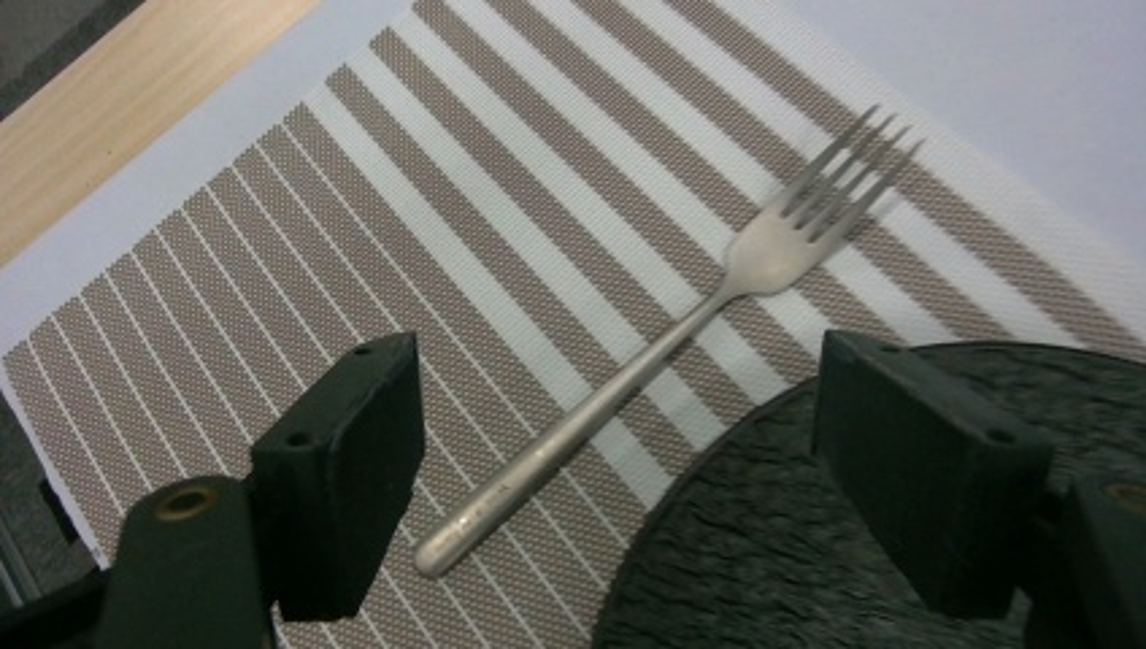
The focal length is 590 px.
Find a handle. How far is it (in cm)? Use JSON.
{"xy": [528, 471], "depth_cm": 18.4}
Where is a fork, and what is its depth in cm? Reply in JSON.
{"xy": [801, 225], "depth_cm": 19.1}
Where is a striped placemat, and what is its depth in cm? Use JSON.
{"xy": [495, 196], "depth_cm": 21.0}
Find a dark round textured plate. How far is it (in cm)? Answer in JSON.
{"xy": [758, 569], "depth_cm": 15.6}
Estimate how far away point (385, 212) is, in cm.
21.5
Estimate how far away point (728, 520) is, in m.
0.156
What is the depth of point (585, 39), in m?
0.220
